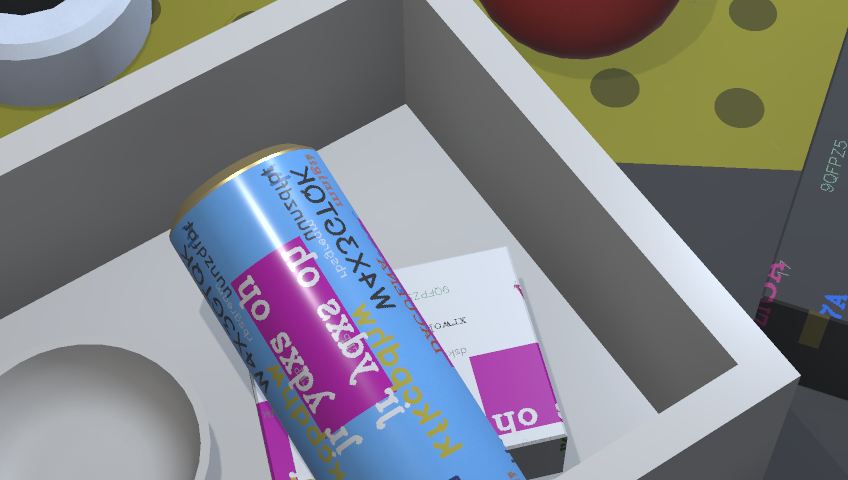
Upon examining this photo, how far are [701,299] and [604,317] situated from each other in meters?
0.07

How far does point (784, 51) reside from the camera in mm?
654

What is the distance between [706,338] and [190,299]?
0.598ft

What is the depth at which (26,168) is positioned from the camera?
1.773 feet

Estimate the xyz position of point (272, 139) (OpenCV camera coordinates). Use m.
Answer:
(-0.052, -0.035, 0.606)

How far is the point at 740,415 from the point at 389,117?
7.82 inches

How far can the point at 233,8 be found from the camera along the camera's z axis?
66.7 cm

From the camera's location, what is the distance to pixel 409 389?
506mm

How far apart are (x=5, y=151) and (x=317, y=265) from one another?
107 mm

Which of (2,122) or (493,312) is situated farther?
(2,122)

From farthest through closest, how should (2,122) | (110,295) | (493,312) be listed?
(2,122) → (110,295) → (493,312)

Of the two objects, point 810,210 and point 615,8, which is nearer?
point 810,210

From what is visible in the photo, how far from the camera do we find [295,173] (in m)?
0.53

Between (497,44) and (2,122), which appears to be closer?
(497,44)

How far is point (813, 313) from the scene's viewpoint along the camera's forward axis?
0.54 metres

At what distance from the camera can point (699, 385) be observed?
531 millimetres

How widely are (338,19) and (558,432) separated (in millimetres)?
153

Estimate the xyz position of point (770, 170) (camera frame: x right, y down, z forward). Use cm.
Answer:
(12.3, -2.5, 62.5)

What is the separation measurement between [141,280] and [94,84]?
0.08 meters

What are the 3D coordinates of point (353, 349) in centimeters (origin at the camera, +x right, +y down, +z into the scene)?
(-2.0, 3.2, 50.7)

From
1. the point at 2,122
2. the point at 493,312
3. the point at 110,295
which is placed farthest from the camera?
the point at 2,122

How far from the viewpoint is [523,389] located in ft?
1.79

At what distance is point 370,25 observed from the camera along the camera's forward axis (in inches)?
23.21
